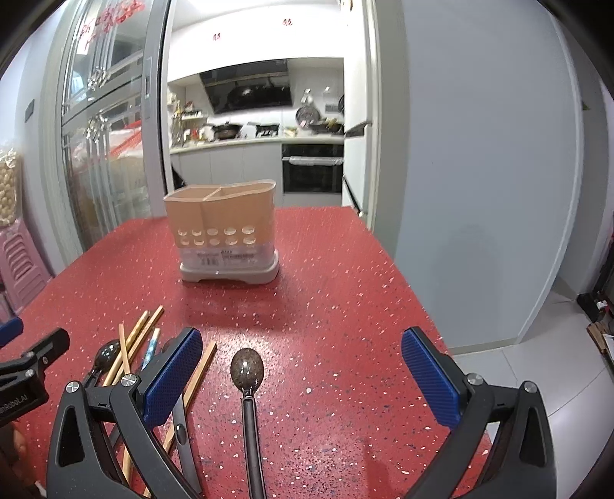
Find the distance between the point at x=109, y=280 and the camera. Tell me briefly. 33.1 cm, roughly.
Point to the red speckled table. x=326, y=291
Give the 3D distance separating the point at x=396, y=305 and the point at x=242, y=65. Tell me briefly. 235.2 cm or so.
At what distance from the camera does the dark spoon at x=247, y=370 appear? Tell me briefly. About 19.8 cm.
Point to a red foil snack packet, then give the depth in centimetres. I can't see the red foil snack packet here.
